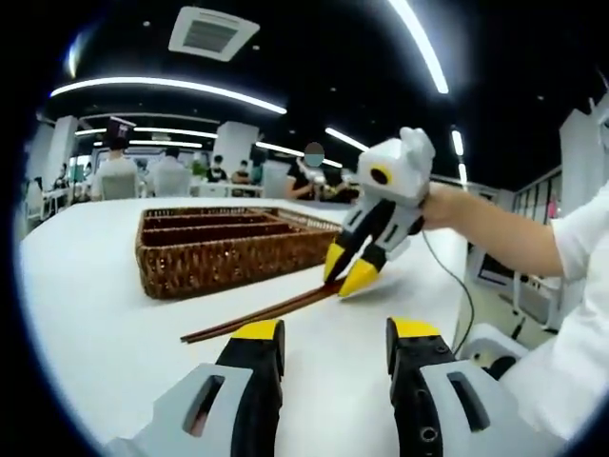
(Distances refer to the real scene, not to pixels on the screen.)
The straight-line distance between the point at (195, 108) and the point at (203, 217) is 167 in.
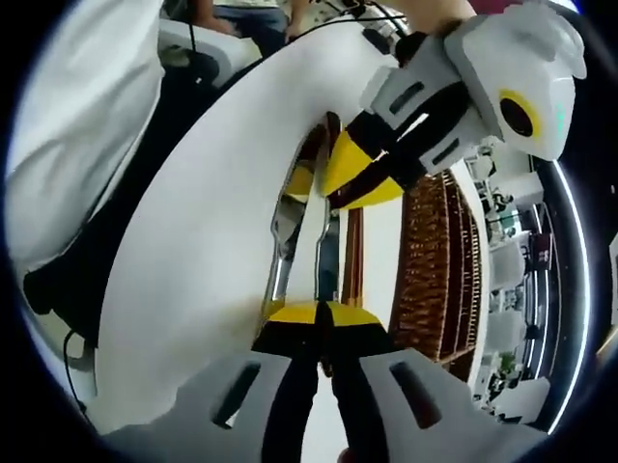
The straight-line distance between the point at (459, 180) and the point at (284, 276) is 24 in.
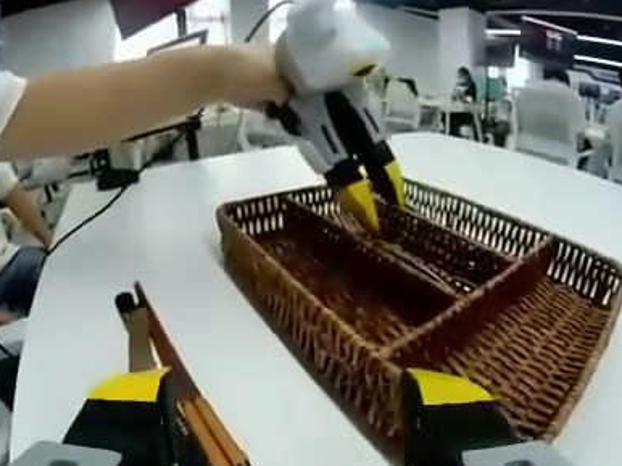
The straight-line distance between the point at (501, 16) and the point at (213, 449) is 243 in.
